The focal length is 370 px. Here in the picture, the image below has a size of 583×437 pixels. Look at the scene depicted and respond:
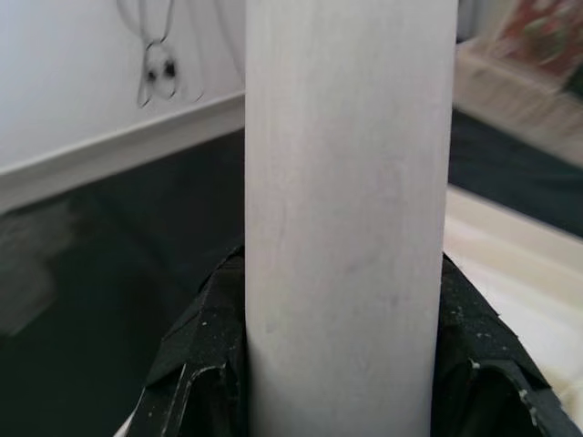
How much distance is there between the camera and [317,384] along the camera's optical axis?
5.9cm

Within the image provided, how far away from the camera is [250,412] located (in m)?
0.07

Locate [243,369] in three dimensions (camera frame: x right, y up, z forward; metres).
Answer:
(-0.009, -0.027, 0.064)

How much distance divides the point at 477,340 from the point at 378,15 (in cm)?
5.3

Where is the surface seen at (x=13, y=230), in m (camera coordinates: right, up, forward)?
(-0.236, -0.014, 0.308)

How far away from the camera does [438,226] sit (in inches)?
2.44

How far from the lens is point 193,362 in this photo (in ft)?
0.19

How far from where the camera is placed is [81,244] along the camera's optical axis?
30.9 cm

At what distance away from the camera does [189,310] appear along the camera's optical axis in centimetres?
7.0

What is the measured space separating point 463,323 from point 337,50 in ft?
0.16

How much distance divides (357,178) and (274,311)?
26 millimetres

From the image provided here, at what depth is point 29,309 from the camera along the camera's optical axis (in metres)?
0.26

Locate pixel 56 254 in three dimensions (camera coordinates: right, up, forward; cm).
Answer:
(-19.4, -3.3, 29.8)

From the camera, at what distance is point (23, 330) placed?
25.0cm

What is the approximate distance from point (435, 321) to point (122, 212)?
0.33 metres

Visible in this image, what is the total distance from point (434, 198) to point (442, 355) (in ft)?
0.09

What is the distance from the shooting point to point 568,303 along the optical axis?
313 mm

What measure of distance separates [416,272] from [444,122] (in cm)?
2.5
